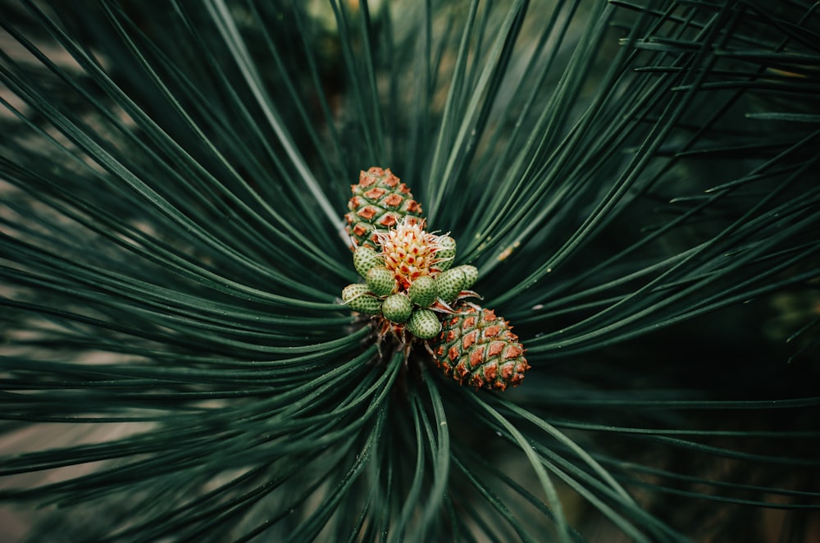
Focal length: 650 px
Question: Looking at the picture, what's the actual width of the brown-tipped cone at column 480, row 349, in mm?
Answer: Maybe 19mm.

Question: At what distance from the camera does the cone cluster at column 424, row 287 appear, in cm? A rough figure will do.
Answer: Approximately 16cm.

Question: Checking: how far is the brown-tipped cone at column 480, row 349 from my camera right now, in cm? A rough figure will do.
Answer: Depth: 16cm.

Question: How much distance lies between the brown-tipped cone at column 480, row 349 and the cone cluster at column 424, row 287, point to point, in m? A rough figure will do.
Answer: About 0.02m.

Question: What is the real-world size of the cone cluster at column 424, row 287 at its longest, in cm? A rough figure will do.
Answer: Roughly 6cm.

